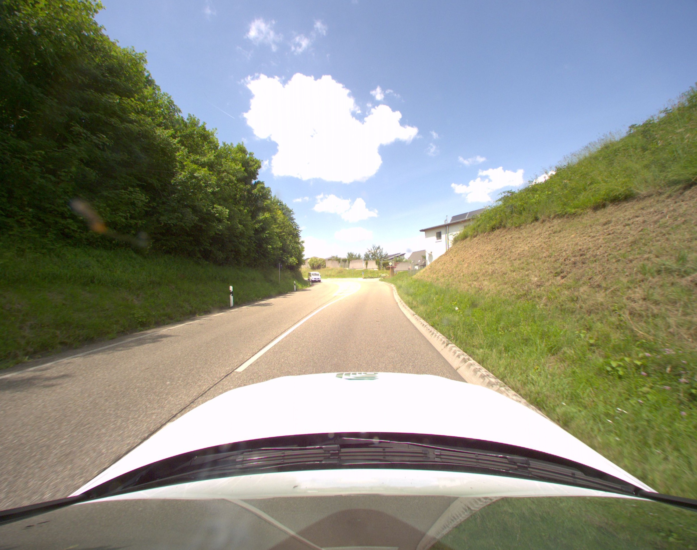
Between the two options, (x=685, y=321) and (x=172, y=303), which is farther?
(x=172, y=303)

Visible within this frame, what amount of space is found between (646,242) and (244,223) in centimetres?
2077

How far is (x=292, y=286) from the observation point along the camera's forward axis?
29.5 m

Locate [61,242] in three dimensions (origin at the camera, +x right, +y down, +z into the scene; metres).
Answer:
(-9.79, -1.04, 8.74)

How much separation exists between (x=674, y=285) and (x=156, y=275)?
568 inches

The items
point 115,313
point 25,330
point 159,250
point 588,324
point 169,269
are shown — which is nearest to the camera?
point 588,324

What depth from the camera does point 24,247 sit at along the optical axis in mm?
7662

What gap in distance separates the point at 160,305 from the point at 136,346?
4.49m

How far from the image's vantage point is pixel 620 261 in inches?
196

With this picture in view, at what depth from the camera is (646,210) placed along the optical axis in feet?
19.3

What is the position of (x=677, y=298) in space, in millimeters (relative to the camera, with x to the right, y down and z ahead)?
(4274, 328, 3437)

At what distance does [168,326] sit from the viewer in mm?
8038

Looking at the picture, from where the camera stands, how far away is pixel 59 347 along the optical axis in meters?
5.81

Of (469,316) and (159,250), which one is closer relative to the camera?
(469,316)

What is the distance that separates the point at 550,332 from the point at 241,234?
19650 mm

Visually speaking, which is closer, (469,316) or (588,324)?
(588,324)

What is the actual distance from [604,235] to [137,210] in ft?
51.3

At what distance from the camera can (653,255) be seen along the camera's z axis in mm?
4511

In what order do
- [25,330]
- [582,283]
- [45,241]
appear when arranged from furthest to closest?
[45,241] > [25,330] > [582,283]

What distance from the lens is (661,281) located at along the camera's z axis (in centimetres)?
389

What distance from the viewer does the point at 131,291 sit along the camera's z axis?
903cm

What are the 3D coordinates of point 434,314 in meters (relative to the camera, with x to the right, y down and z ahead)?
(2.51, 1.24, 8.05)

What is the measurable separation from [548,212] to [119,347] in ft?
45.1
